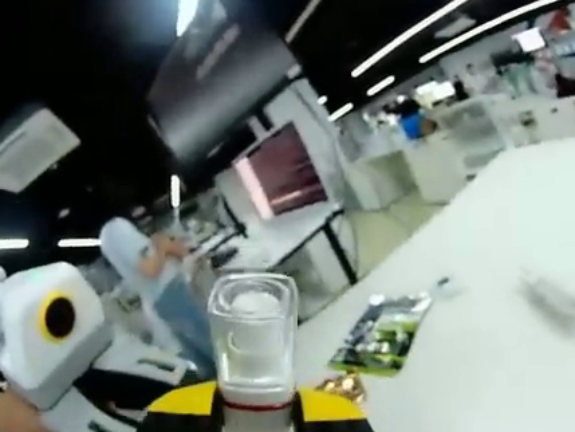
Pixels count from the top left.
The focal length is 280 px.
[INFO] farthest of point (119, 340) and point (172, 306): point (172, 306)
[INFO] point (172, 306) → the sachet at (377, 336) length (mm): 1057
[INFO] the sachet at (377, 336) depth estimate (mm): 356
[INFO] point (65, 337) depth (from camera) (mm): 103
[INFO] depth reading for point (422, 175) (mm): 2652
